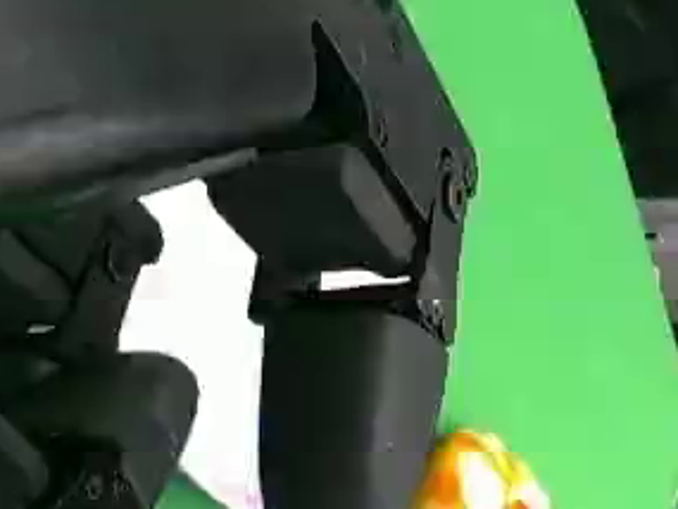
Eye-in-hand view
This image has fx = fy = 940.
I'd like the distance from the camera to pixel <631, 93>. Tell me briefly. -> About 40.0 inches.
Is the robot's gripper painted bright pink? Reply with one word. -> No
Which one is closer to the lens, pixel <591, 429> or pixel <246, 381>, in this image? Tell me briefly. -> Looks like pixel <246, 381>.
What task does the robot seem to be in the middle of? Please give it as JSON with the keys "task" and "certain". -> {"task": "possibly reaching toward an orange and yellow object by a green surface", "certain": false}
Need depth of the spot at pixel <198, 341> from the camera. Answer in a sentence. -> I'd say 11.8 inches.
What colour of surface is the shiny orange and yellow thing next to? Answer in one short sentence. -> The shiny orange and yellow thing is next to a bright green surface.
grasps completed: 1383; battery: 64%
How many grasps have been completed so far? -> 1383 grasps
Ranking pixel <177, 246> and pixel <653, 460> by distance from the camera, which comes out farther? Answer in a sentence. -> Pixel <653, 460> is the more distant one.
